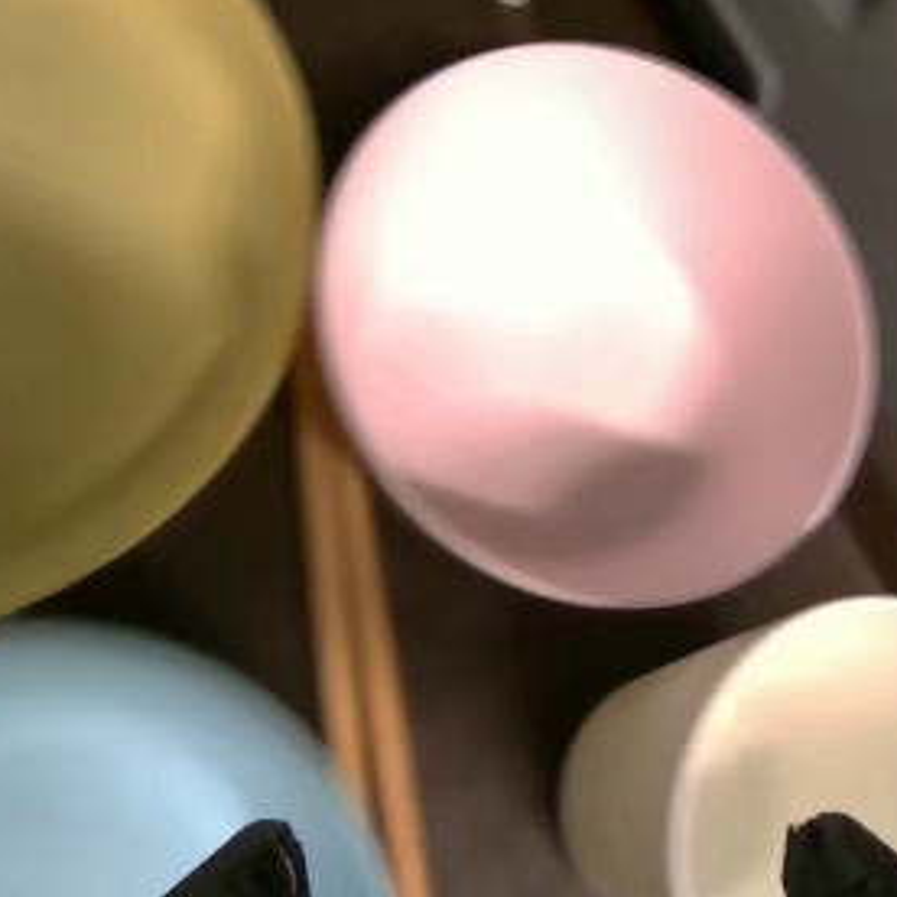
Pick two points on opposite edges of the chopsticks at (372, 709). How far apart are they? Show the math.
True size ≈ 1.8 cm
Endpoints: (321, 717), (405, 705)
Size in pixels = √((405 − 321)² + (717 − 705)²) = 85 px
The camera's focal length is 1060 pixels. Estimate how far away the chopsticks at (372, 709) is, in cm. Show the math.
Depth = focal length × true size / size in pixels = 1060 × 1.8 / 85 = 22.4 cm
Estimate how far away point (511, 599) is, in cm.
24.2
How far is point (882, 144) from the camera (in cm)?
24.4
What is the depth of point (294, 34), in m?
0.253
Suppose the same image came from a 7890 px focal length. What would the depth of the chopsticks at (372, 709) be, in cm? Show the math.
Depth = focal length × true size / size in pixels = 7890 × 1.8 / 85 = 167.1 cm
